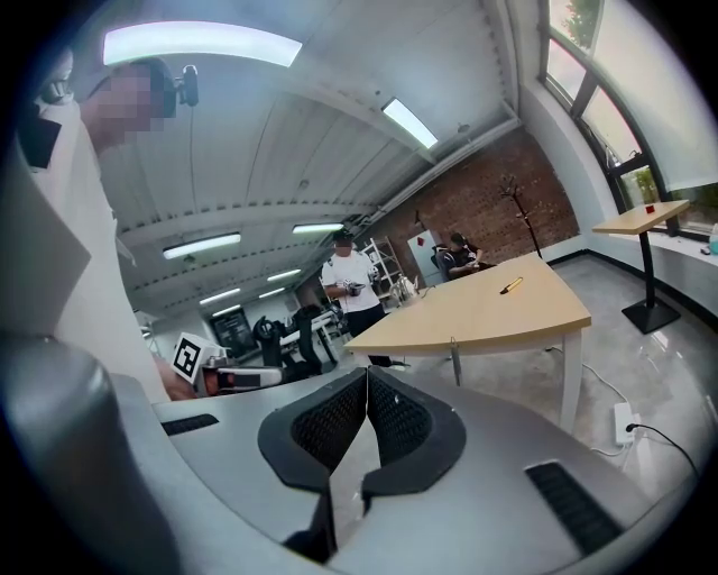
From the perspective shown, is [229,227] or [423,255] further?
[423,255]

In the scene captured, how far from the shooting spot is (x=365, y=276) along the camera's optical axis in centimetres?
156.7

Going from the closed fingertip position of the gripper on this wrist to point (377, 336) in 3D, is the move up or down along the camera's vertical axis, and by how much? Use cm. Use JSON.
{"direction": "down", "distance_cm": 17.2}

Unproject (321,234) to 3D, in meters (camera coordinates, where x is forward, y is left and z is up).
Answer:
(3.827, 1.019, 1.256)

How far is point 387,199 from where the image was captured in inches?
140.23

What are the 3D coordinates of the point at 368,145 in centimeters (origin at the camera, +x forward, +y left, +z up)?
(188.2, -4.8, 189.5)

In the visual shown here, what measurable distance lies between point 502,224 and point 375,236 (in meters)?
2.802

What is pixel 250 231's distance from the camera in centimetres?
262.8

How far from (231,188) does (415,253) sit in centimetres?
301.6

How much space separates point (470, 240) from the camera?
281.6cm

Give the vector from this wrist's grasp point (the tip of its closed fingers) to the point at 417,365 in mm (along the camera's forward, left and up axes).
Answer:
(1452, -529, -715)

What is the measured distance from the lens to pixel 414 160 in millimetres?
2489

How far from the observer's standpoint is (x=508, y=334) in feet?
1.014

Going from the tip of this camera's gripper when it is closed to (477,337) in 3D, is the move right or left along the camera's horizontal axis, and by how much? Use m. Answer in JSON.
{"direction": "right", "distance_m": 0.288}

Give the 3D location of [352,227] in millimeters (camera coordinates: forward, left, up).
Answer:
(3901, 286, 1430)

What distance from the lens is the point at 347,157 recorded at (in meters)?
1.984

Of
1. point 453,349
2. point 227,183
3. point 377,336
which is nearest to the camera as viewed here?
point 453,349

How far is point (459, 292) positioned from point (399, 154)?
2.542m

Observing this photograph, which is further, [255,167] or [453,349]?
[255,167]

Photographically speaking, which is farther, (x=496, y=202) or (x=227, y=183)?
(x=496, y=202)

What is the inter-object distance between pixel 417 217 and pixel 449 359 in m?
2.870

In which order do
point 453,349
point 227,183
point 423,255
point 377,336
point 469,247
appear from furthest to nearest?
point 423,255 > point 469,247 > point 227,183 > point 377,336 > point 453,349

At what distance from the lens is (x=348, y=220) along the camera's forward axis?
12.432 feet

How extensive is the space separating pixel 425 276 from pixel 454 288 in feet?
7.125

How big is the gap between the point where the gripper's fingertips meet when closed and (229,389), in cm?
24.2

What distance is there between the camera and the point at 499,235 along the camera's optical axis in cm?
242.6

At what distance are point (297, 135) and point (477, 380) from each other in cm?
273.4
